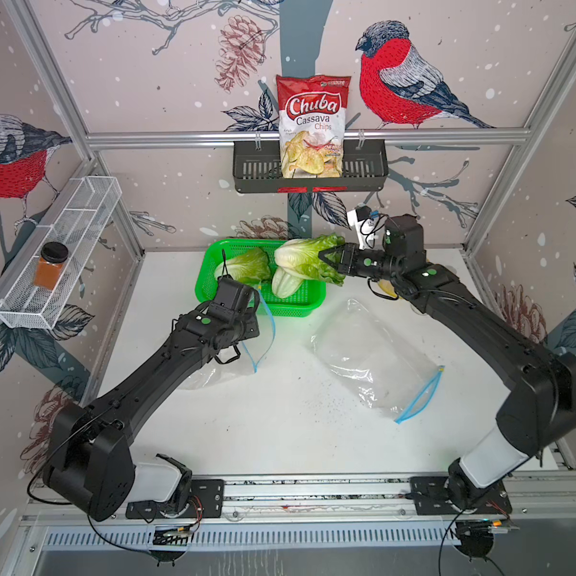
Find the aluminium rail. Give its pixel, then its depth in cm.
(245, 498), 76.1 cm
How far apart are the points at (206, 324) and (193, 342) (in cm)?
4.5
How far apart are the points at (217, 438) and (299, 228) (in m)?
0.716
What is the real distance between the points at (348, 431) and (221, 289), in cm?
48.5
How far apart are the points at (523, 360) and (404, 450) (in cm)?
46.5
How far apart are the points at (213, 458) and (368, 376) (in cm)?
42.0
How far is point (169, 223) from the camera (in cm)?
121.1
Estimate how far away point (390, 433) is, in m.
0.835
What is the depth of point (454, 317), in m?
0.549
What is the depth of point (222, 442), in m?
0.833
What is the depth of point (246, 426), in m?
0.845
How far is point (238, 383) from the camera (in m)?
0.884
